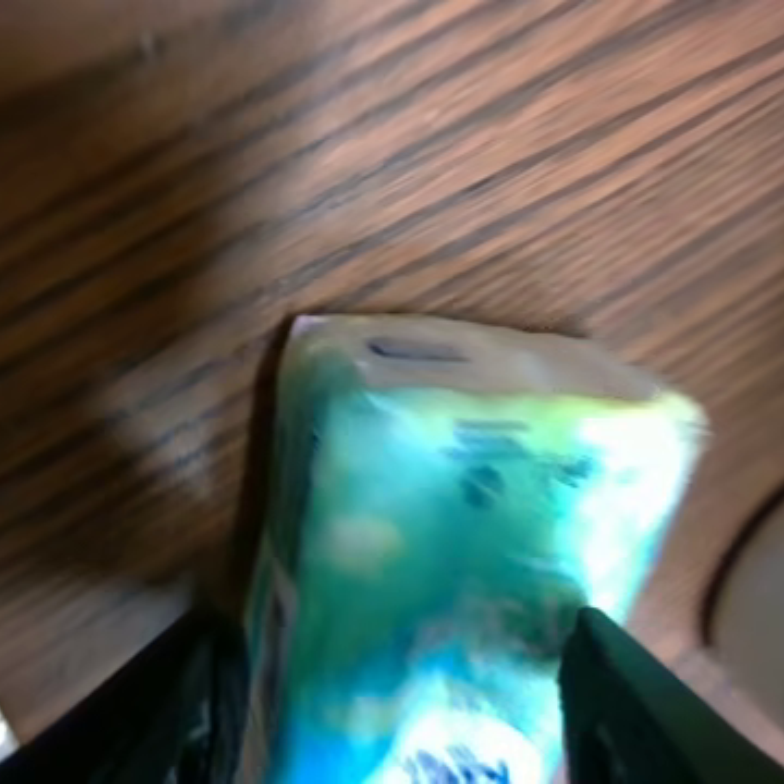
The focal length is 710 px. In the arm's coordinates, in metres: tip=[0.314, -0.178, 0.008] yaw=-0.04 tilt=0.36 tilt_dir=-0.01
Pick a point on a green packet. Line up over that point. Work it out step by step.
Green packet: at (486, 449)
Going straight down, the gripper lands at: (378, 643)
Error right in the image ≈ 0.010 m
Error up in the image ≈ 0.033 m
Image right, in the arm's axes = (cos(yaw), sin(yaw)) = (cos(-0.04), sin(-0.04)) = (0.999, -0.040)
Image up, in the arm's axes = (-sin(yaw), cos(yaw)) = (0.040, 0.999)
Move = error right × image right + error up × image up = 0.010 × (0.999, -0.040) + 0.033 × (0.040, 0.999) = (0.011, 0.033) m
Goal = tip + move = (0.314, -0.178) + (0.011, 0.033) = (0.325, -0.145) m
Distance to move = √(0.011² + 0.033²) = 0.035 m
Lined up before moving (within 0.02 m)? 0.035 ≥ 0.02, so no
